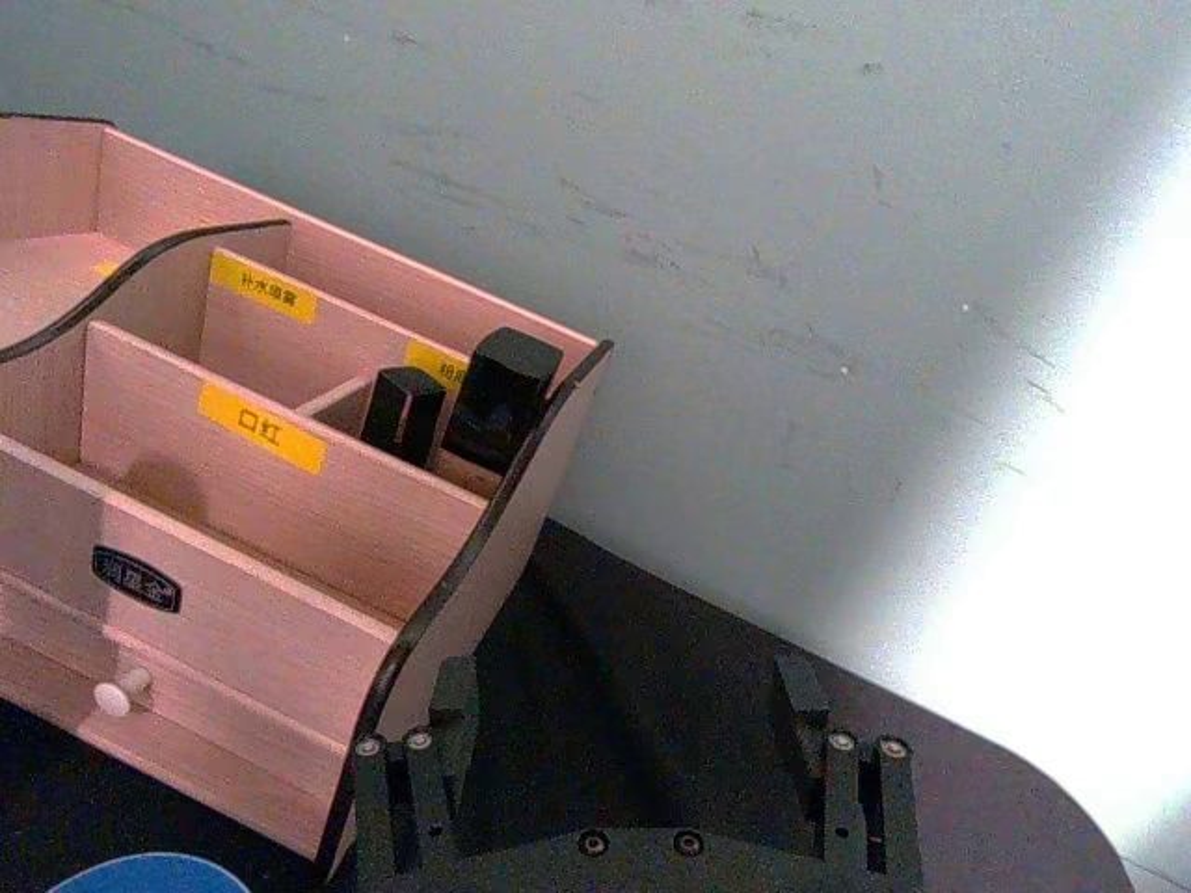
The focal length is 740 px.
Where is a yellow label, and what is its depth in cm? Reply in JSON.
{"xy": [229, 410], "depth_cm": 25.3}
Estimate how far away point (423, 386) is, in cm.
26.6
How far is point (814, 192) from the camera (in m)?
0.355
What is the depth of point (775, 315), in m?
0.381
